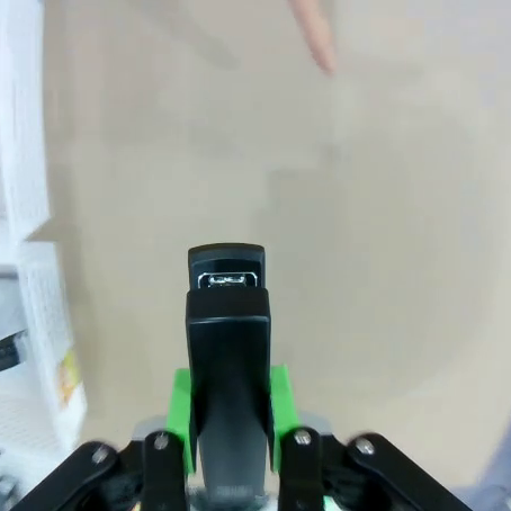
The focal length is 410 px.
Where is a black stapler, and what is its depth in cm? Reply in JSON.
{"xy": [229, 331], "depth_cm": 11.9}
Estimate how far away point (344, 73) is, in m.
0.271
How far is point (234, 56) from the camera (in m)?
0.272
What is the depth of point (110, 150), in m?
0.306
